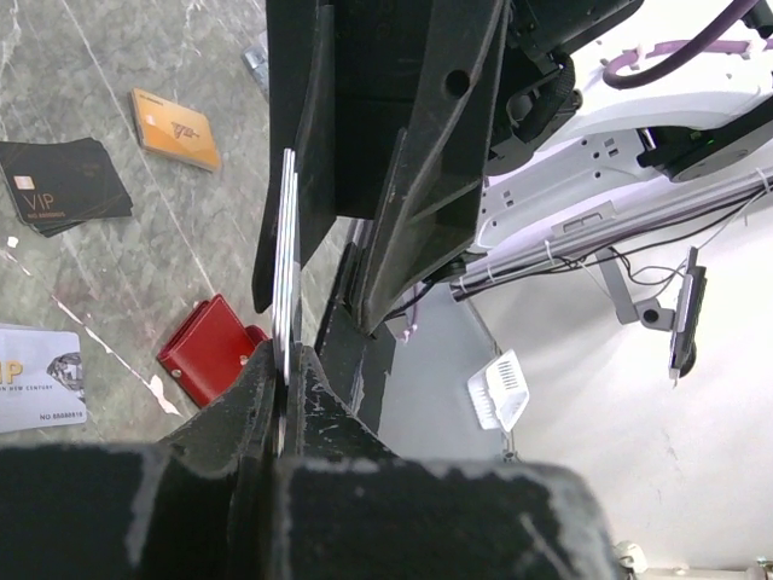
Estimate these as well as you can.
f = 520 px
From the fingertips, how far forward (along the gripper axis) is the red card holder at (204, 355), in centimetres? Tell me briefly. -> 12 centimetres from the fingertips.
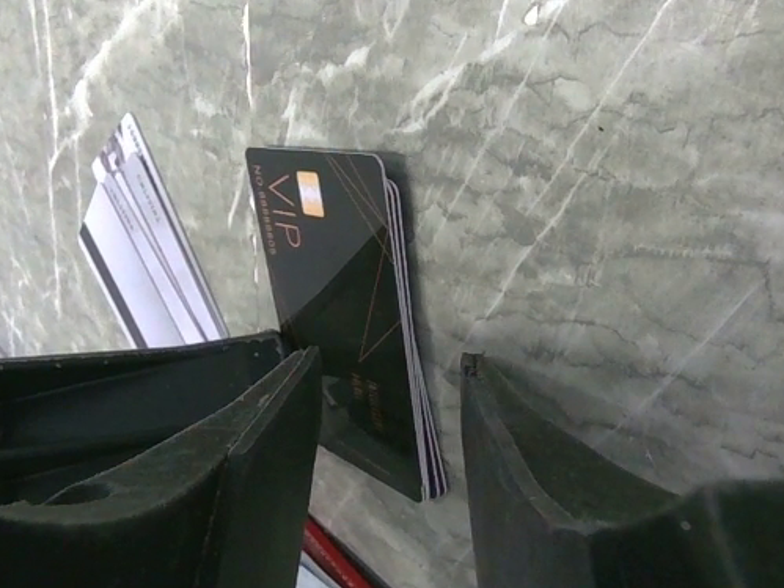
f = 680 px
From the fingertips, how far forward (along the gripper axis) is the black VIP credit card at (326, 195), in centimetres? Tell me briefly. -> 4 centimetres from the fingertips.
